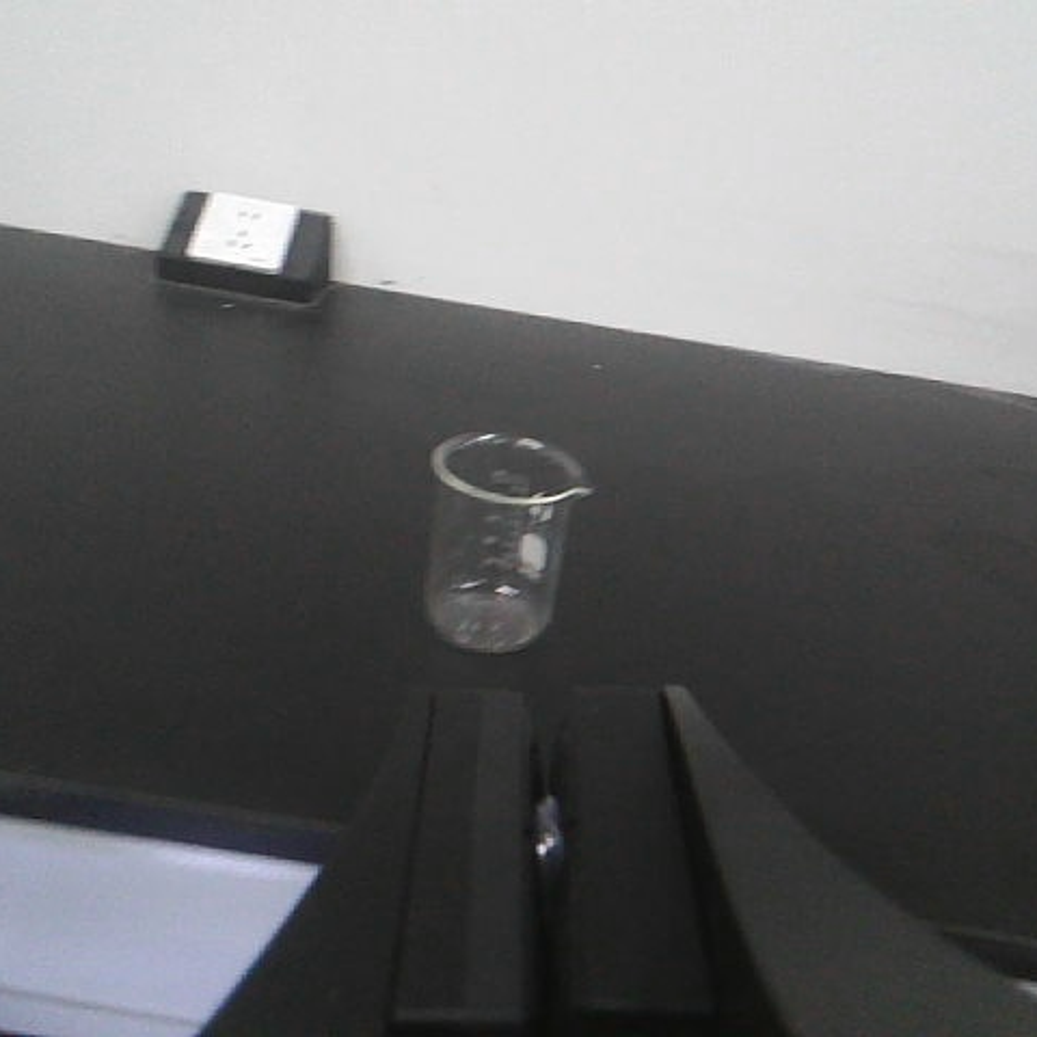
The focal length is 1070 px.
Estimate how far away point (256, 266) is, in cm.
101.0
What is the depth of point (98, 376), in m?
0.795
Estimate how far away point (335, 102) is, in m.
1.016
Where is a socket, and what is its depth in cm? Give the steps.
Pixel: (232, 243)
Edges: (170, 232), (328, 259)
Size in pixels = sqrt((328 - 170)**2 + (259 - 232)**2) = 160 px
Physical size ~ 14.7 cm
Depth = focal length * physical size / size in pixels = 1070 * 14.7 / 160 = 98.3 cm
